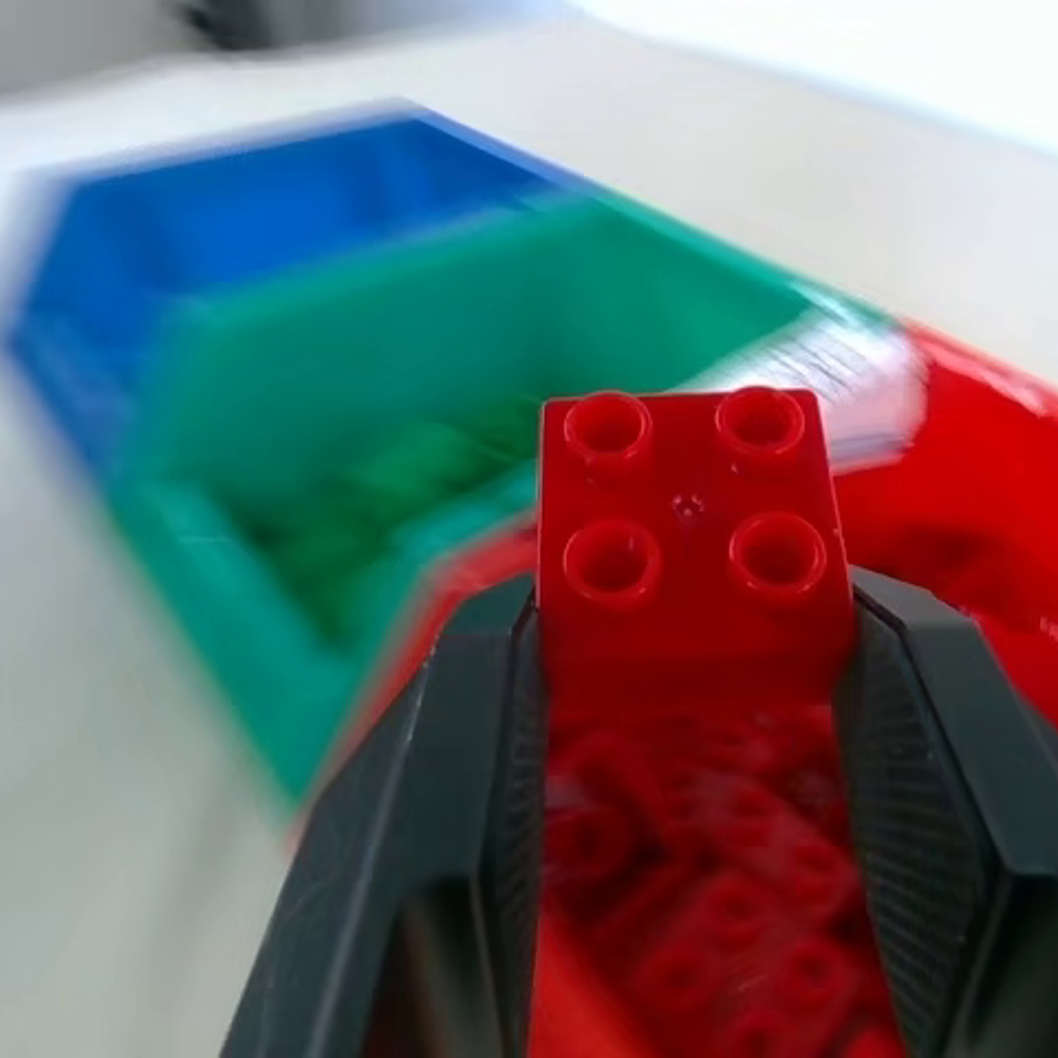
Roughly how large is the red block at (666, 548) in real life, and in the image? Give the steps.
True size ≈ 3.1 cm
Endpoints: (536, 554), (842, 541)
Size in pixels = sqrt((842 - 536)^2 + (554 - 541)^2) = 306 px
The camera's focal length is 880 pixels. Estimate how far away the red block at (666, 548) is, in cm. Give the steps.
Depth = focal length * true size / size in pixels = 880 * 3.1 / 306 = 8.9 cm
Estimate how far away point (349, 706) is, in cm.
17.2
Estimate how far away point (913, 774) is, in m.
0.07
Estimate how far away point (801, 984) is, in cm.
15.6
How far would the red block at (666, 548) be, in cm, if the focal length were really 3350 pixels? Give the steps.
Depth = focal length * true size / size in pixels = 3350 * 3.1 / 306 = 33.9 cm
